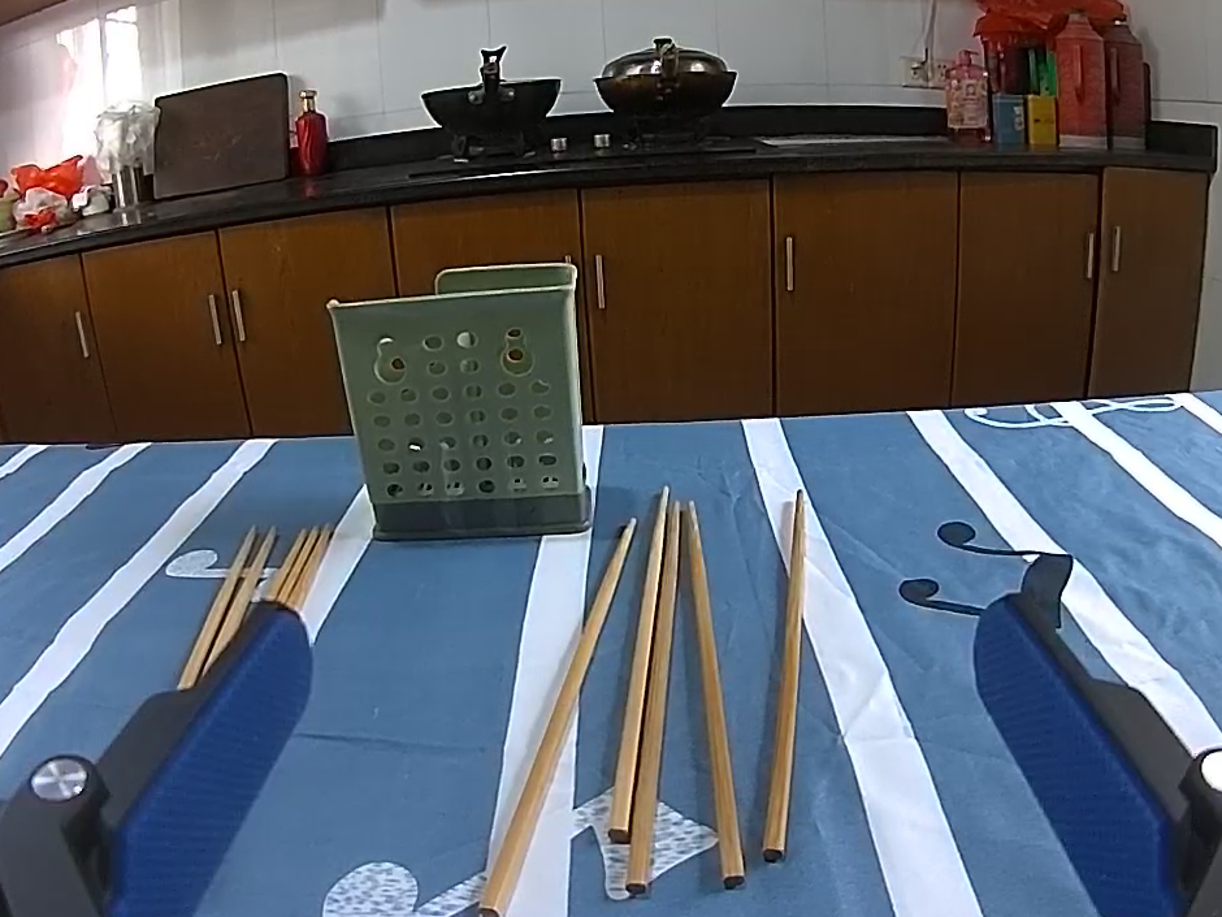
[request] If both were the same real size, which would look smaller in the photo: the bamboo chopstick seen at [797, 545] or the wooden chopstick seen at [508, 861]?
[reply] the bamboo chopstick
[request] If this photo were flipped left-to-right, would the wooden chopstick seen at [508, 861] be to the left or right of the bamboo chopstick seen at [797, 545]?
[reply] right
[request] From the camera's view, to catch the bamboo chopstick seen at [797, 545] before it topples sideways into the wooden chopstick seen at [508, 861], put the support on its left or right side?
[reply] left
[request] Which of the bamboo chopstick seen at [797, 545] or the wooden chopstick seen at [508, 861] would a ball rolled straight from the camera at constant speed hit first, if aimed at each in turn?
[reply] the wooden chopstick
